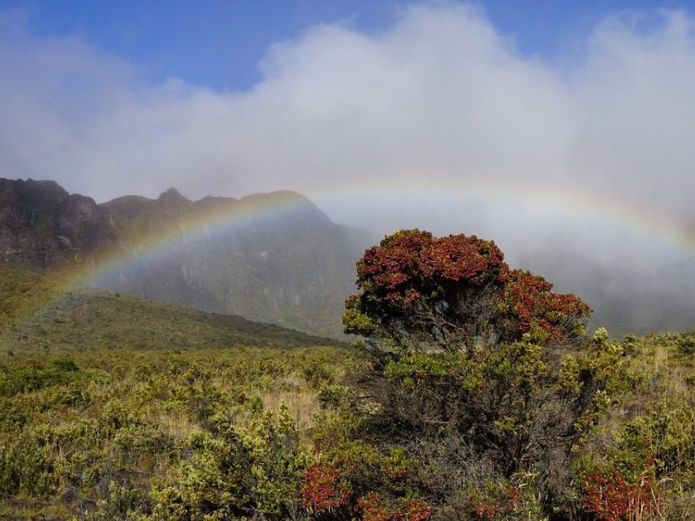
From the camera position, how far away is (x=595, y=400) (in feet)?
19.0

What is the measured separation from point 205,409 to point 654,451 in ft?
37.4

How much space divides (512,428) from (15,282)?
290 ft

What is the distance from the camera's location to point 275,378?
19937 mm

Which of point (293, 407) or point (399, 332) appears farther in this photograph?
point (293, 407)

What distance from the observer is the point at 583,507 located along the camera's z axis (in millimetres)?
5367

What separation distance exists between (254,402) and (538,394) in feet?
27.3

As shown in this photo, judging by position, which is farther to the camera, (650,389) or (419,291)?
(650,389)

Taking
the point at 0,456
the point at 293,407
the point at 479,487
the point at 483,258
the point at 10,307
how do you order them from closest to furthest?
the point at 479,487
the point at 483,258
the point at 0,456
the point at 293,407
the point at 10,307

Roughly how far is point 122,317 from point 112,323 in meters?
3.84

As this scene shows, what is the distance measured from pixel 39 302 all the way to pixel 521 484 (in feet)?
267

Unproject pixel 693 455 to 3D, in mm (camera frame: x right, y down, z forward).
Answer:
(4647, 2637, 6201)

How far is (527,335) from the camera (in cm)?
585

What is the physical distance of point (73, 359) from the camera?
34.3m

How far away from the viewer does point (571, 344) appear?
265 inches

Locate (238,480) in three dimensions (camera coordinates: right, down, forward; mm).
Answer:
(-1505, 3128, 7312)

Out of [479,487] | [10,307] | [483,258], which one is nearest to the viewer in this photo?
[479,487]

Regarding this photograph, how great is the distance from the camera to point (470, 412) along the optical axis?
627cm

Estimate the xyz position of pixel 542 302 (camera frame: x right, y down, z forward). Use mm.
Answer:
(2693, 593, 6602)

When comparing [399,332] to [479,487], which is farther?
[399,332]

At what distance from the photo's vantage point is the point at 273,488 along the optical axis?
690cm

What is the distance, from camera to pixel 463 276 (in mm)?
6899

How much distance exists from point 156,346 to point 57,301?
64.1ft
